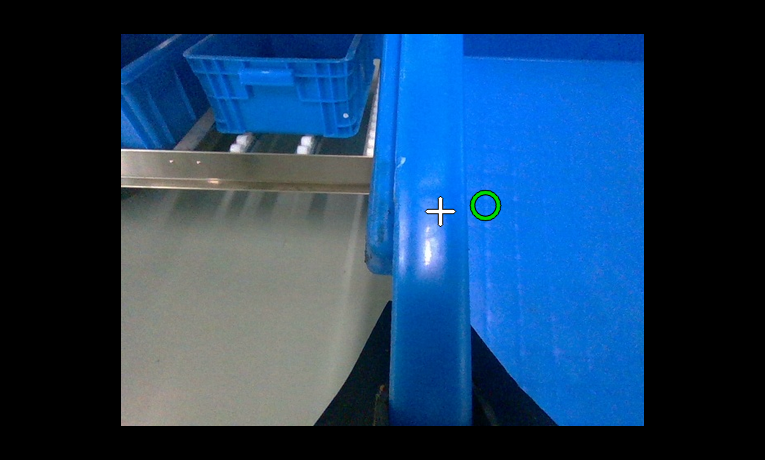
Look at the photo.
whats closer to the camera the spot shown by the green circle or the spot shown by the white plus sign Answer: The spot shown by the white plus sign.
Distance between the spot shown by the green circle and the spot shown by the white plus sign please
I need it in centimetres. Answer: Close to 17.9 cm.
